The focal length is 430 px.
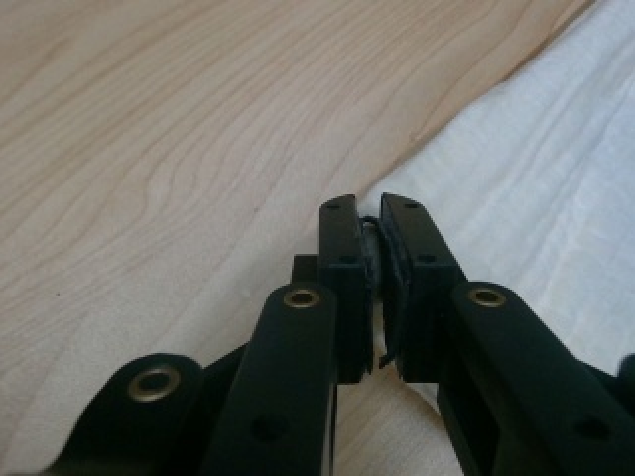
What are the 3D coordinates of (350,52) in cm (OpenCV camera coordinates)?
(1.3, -7.3, 16.9)

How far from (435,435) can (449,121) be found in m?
0.107

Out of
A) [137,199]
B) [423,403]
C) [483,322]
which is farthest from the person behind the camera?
[137,199]

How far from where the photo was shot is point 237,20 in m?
0.174

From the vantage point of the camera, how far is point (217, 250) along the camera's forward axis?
138 mm

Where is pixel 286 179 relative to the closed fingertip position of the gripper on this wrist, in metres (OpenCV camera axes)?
(-0.025, -0.022, 0.037)

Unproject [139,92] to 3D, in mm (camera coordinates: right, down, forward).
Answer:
(-65, -54, 161)

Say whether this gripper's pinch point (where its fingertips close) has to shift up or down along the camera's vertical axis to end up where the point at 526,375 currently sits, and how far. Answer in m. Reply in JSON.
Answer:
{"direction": "down", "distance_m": 0.016}

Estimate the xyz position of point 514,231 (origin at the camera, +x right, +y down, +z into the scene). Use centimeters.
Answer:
(6.6, -0.2, 14.0)

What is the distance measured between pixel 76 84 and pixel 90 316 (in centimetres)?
8.8

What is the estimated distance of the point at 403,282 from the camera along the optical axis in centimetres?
8.4

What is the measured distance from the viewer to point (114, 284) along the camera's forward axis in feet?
0.440

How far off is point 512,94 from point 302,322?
0.446ft

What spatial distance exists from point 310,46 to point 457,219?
0.298ft

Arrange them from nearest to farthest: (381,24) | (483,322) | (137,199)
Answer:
(483,322) < (137,199) < (381,24)

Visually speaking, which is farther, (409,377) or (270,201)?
(270,201)

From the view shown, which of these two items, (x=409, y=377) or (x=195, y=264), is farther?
(x=195, y=264)

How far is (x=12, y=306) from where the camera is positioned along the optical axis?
0.131 meters

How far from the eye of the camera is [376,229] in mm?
115

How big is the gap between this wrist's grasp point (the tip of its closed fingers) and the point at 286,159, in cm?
5.6

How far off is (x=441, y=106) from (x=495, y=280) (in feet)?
0.228

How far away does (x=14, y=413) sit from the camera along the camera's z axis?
0.396 feet

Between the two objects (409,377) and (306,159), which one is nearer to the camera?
(409,377)

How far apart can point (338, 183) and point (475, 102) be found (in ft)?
0.207

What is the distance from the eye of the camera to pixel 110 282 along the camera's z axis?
134 millimetres

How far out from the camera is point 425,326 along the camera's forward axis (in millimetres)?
83

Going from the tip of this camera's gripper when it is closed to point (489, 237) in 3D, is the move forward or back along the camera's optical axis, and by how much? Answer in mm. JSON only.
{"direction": "forward", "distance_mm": 26}
